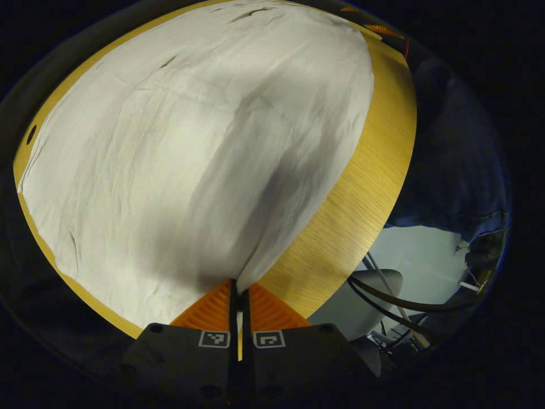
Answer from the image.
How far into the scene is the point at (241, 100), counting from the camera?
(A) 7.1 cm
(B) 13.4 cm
B
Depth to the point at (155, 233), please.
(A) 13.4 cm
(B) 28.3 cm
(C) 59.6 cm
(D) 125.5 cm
A
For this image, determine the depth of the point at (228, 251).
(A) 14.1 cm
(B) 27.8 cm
A
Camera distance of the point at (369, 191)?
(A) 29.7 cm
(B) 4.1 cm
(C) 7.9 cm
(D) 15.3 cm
D
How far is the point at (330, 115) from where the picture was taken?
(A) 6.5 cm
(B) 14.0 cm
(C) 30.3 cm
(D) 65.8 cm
B
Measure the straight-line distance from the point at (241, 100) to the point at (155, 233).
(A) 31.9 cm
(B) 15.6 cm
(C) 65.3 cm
B
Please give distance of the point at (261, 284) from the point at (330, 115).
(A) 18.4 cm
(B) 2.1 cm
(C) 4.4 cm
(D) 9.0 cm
A
